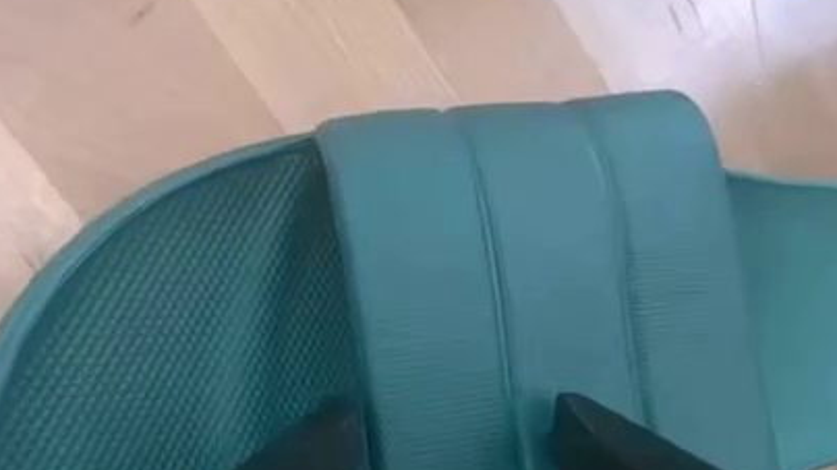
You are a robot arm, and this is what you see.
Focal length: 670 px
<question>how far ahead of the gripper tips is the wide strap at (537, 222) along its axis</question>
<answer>1.3 cm</answer>
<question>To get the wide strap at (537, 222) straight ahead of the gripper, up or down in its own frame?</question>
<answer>up</answer>
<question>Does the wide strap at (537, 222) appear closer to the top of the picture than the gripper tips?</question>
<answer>yes</answer>
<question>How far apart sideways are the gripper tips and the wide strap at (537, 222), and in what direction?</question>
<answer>1.0 cm right</answer>
